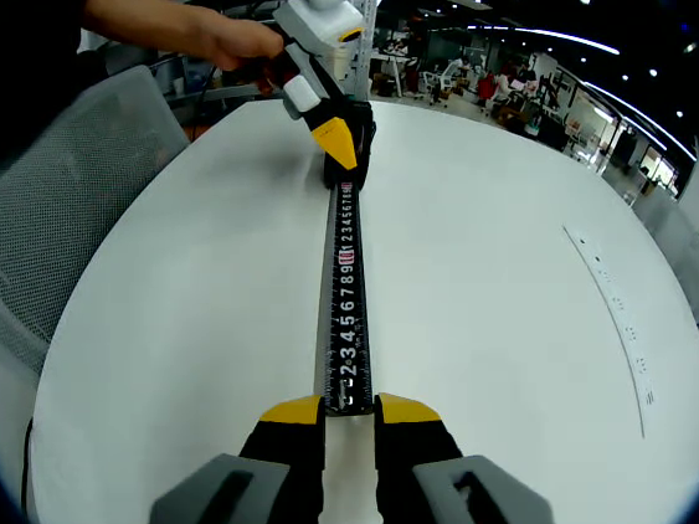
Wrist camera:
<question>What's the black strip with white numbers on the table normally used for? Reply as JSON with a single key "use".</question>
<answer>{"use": "measuring lengths"}</answer>
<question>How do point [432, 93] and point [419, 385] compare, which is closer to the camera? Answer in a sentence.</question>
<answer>It looks like point [419, 385] is nearer.</answer>
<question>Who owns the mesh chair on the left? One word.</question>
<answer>Unknown</answer>
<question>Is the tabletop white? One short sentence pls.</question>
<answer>Yes, the tabletop is white.</answer>
